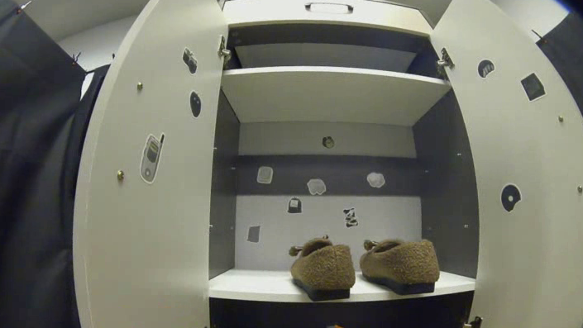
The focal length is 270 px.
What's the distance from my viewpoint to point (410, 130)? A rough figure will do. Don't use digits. seventy-one centimetres
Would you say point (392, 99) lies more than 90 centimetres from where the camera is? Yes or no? no
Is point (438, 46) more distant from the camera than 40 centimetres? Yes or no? yes
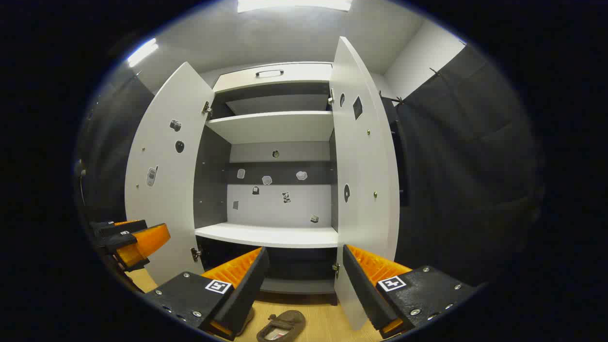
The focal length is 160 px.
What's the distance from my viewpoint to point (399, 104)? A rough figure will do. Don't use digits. one hundred four centimetres
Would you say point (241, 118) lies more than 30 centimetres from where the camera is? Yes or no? yes
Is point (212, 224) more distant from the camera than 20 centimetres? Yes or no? yes
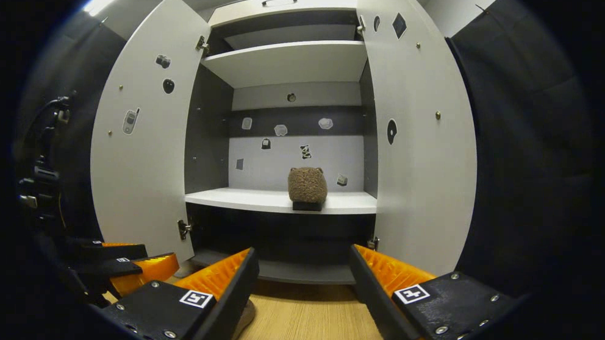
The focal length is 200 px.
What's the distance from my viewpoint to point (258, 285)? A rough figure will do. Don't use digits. fifty centimetres
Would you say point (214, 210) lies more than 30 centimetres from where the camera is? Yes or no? yes
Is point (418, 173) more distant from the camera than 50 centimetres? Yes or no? no
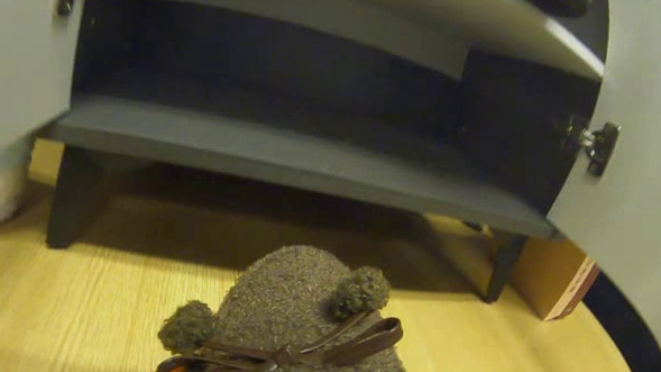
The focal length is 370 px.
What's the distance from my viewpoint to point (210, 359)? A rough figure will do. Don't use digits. ten centimetres
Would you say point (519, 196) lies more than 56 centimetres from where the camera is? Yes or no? no
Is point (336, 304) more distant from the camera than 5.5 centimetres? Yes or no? yes
